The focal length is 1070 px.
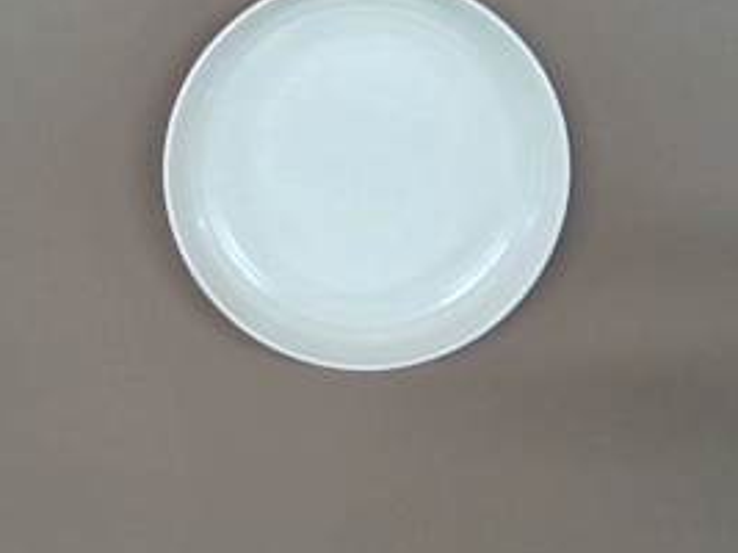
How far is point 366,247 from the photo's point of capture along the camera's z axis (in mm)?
551

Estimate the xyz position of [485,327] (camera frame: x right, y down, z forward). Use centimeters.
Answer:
(5.8, 2.5, 54.7)

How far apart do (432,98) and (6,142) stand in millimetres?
218

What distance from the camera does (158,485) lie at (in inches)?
23.15

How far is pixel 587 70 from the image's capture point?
0.54 metres

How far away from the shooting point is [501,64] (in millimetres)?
517

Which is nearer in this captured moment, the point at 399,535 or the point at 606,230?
the point at 606,230

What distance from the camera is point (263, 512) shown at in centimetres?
59.3

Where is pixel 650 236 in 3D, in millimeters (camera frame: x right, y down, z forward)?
(144, -21, 558)

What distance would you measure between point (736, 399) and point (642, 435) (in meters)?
0.05

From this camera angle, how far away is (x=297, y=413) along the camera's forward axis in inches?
22.78

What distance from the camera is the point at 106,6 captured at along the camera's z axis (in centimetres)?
52.0

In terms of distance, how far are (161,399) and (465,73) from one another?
0.23 metres

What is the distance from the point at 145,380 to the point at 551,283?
8.69 inches

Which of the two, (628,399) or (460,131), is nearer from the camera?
(460,131)

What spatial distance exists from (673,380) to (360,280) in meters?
0.17

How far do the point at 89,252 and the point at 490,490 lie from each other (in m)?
0.25

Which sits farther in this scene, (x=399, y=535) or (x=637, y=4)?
(x=399, y=535)

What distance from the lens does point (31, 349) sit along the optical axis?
567 mm

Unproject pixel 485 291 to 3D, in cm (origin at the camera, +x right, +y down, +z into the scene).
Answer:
(5.8, 0.7, 55.0)

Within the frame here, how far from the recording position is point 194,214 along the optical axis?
532mm
